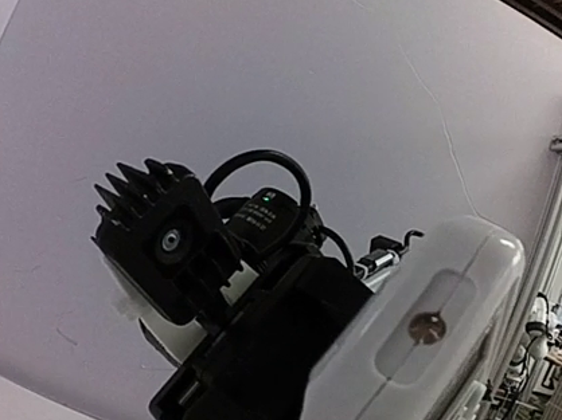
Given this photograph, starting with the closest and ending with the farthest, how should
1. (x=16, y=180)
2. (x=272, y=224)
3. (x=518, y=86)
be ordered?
(x=272, y=224), (x=16, y=180), (x=518, y=86)

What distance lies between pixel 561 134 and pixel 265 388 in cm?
82.9

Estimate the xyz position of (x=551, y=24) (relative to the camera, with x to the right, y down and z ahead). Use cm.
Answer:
(167.0, -118.8, 235.8)

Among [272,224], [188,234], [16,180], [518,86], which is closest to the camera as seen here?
[188,234]

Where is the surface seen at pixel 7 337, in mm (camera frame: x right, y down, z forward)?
(-492, 220, 697)

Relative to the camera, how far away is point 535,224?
0.756 meters

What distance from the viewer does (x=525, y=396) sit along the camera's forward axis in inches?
103.69

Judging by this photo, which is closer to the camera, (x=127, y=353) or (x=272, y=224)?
(x=272, y=224)

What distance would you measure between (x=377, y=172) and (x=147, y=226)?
24.97 inches

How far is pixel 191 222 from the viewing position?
14.2 centimetres

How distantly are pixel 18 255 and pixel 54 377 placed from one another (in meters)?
0.221

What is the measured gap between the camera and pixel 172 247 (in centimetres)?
13.9

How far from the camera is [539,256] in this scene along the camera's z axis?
2.414 ft

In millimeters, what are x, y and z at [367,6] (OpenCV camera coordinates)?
(141, -346, 711)

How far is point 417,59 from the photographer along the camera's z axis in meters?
0.723

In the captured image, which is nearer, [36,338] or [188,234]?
[188,234]

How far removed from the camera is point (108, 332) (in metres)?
0.711

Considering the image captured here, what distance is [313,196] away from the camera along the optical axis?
2.378 ft

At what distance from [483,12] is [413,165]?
0.325 metres

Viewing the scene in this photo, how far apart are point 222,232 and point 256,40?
615 mm

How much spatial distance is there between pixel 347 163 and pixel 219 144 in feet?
0.670

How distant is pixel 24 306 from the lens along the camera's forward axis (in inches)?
27.54

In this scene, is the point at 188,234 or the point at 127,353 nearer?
the point at 188,234
